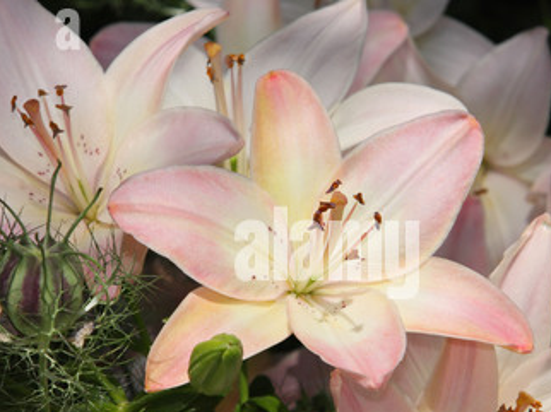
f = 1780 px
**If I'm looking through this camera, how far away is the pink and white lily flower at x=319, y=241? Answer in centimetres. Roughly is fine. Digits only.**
62

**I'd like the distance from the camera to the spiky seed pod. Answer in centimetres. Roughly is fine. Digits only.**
55

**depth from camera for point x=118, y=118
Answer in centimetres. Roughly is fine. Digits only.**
63

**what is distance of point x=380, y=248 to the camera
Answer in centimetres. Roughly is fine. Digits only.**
61

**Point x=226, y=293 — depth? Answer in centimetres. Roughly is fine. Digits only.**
59

